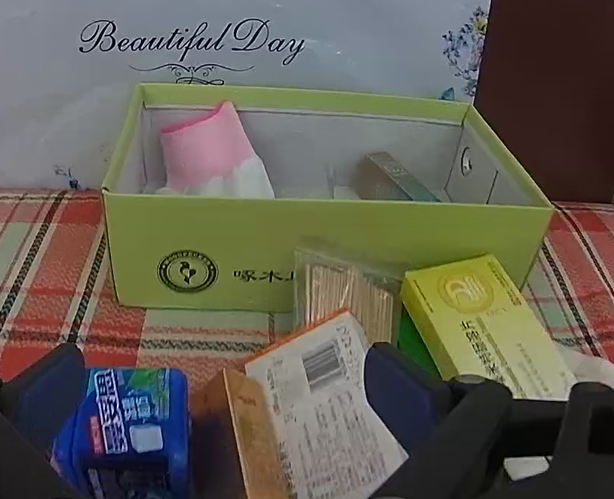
Input: What distance is the spot at pixel (105, 395) from the camera at?
Output: Around 23.1 cm.
Input: What's the z-distance of the spot at pixel (313, 158) from the camera?
Output: The depth is 46.2 cm.
Input: Tell me the distance from the viewpoint to the spot at pixel (606, 143).
Output: That's 50.8 cm.
Input: How far does the spot at pixel (270, 497) lie from the point of view of this shot?
Output: Roughly 22.3 cm.
